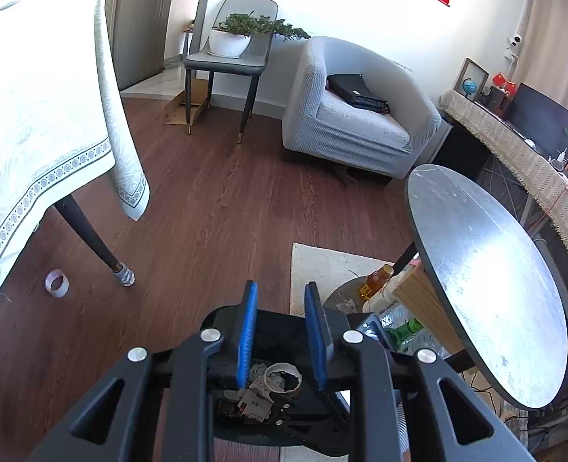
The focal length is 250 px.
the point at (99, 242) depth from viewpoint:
460 mm
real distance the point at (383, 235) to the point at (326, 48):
1043 mm
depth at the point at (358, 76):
1221 mm
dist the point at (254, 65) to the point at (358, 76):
644 mm
